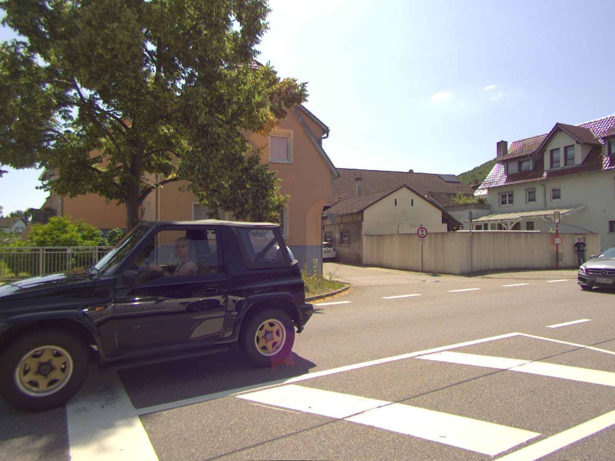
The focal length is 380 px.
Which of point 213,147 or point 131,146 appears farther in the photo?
point 131,146

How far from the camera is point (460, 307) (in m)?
8.35

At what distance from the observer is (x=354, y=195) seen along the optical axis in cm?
3439

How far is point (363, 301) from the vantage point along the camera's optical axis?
9.09 meters

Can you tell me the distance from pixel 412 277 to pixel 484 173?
94.3ft

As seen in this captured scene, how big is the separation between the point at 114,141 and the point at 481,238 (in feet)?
57.2

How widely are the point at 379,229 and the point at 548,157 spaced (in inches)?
696

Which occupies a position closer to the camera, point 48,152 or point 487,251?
point 48,152

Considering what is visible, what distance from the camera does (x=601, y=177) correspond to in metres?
29.8

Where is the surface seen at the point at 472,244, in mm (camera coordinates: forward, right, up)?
(19509, 8348, -691)

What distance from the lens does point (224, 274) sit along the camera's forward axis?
4391mm

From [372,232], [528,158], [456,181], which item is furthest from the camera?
[456,181]

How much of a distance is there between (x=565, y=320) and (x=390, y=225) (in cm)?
2109

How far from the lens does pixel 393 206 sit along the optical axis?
28045 mm

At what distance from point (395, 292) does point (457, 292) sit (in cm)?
168

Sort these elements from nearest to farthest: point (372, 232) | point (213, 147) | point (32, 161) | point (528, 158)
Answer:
point (213, 147)
point (32, 161)
point (372, 232)
point (528, 158)

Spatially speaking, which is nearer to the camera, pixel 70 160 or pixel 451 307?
pixel 451 307

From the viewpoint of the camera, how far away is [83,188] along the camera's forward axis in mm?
9312

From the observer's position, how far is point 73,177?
9164mm

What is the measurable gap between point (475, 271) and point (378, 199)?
10441mm

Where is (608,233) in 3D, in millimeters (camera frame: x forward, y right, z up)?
(29377, 22549, -248)

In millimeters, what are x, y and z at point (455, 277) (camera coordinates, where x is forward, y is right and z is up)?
(16143, 6184, -1878)

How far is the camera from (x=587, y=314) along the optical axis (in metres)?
7.66
